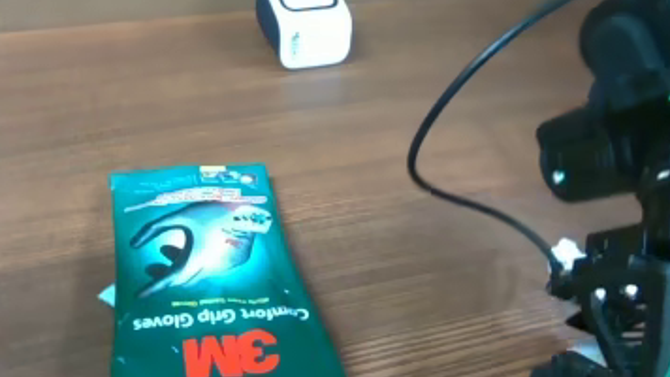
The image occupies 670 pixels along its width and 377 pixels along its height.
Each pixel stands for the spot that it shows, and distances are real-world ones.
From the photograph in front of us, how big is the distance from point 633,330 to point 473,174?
0.867 ft

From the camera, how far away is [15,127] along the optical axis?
56.2 cm

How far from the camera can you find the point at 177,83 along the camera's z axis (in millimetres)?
653

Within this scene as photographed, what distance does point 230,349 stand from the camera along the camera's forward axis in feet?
1.203

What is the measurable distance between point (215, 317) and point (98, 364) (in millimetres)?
93

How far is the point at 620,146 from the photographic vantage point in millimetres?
431

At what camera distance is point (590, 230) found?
575mm

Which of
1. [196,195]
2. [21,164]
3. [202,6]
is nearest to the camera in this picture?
[196,195]

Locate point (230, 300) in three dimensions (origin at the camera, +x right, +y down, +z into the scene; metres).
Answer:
(-0.069, 0.073, 0.398)

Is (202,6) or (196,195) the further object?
(202,6)

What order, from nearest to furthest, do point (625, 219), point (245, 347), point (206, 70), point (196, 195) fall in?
point (245, 347)
point (196, 195)
point (625, 219)
point (206, 70)

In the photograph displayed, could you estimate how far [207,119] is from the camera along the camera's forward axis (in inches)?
24.23

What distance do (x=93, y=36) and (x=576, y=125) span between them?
21.29 inches

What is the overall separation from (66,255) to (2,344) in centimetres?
8.6

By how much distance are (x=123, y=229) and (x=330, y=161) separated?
0.220 m

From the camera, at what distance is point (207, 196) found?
1.589 feet

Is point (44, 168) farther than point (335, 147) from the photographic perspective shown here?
No

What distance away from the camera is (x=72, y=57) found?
663 millimetres

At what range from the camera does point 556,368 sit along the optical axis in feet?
0.327

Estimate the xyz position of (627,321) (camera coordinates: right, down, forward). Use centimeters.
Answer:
(16.1, 7.4, 36.6)

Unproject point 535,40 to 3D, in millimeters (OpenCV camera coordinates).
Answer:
(259, -195, 836)

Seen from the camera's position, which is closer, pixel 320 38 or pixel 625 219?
pixel 625 219

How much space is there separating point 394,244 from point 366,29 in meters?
0.372
